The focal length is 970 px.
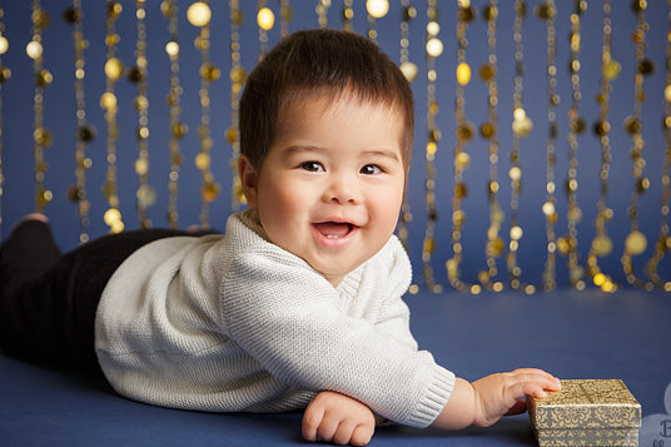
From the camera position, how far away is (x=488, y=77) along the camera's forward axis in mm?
2478

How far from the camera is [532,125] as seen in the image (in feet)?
8.83

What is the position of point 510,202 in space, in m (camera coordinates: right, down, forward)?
(0.50, -0.06, 2.79)

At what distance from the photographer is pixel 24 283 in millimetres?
1739

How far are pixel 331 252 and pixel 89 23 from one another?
1663 millimetres

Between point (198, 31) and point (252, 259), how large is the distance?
162 centimetres

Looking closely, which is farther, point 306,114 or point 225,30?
point 225,30

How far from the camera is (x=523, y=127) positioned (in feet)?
8.24

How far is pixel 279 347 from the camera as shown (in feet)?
4.00

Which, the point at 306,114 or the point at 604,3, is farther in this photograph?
the point at 604,3

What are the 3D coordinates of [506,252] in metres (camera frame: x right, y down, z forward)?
(0.46, 0.08, 2.65)

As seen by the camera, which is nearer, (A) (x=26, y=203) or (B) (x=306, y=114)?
(B) (x=306, y=114)

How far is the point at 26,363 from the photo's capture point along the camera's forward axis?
5.48 feet

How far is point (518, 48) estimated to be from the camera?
2738mm

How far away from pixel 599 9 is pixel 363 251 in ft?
5.76

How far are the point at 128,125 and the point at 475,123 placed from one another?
0.99 meters

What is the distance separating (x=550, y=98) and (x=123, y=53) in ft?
3.83

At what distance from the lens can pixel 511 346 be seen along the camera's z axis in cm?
181

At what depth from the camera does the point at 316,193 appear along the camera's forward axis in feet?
4.09

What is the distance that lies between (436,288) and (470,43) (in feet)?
2.45

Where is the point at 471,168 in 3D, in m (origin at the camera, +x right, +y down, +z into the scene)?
(0.39, -0.16, 2.83)
